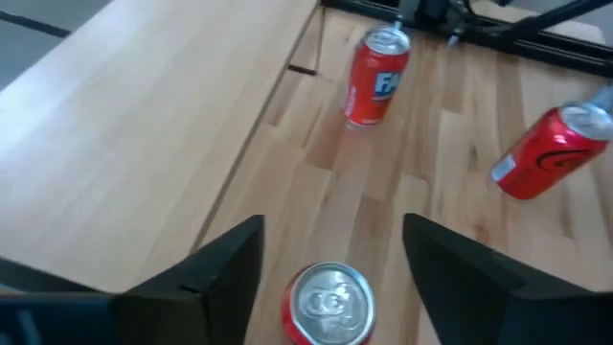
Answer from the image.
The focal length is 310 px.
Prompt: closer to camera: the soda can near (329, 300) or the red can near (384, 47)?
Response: the soda can

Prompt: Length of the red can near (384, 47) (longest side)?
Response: 5.2 inches

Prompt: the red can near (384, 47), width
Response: 2.5 inches

